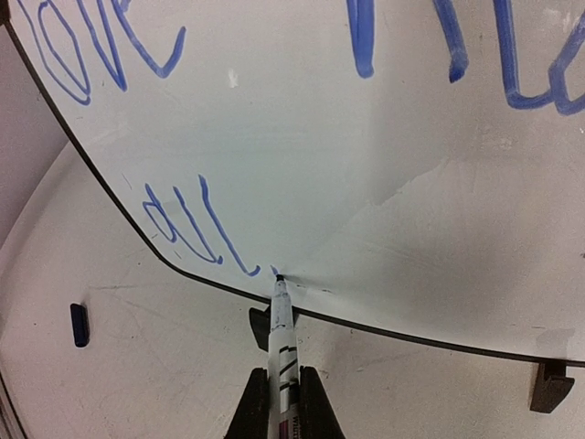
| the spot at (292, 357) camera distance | 98 millimeters |
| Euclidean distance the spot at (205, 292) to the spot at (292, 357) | 129 millimeters |
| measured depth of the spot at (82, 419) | 190 millimeters |
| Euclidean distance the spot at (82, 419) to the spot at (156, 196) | 218 millimeters |
